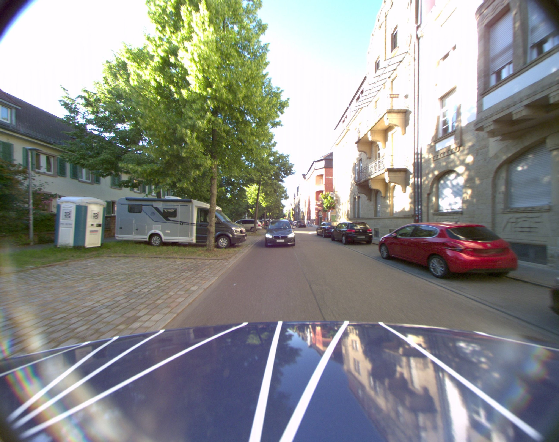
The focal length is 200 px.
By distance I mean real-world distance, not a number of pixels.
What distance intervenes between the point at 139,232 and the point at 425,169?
15.6 metres

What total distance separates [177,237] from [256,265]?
5395mm

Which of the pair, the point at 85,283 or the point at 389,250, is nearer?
the point at 85,283

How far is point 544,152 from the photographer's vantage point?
5.75 m

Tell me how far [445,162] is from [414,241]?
5.76 metres

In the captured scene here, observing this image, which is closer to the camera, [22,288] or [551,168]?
[22,288]

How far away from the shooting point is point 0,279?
5034mm

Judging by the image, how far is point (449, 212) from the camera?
9.42 meters

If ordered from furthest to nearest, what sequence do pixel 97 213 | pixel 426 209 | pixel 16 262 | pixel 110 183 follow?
1. pixel 110 183
2. pixel 426 209
3. pixel 97 213
4. pixel 16 262

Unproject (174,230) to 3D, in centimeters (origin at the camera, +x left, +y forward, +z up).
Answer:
(557, 1034, -37)

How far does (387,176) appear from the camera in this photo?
1172 cm

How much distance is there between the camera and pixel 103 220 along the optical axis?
9101 millimetres

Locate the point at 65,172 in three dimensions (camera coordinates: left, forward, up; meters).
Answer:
(16.12, 14.68, 3.79)

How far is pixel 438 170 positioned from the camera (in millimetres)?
9607

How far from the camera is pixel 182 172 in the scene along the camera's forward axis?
6.94 meters

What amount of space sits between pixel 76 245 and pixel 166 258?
3.73 m

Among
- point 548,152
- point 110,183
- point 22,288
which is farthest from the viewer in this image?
point 110,183

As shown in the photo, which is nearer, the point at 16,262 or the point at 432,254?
the point at 432,254

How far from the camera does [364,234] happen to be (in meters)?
11.8

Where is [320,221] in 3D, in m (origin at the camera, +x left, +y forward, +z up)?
(-9.08, 44.68, 0.43)

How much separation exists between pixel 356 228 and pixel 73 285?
39.5ft

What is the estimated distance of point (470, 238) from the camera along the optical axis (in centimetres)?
488

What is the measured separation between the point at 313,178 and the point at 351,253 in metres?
39.4
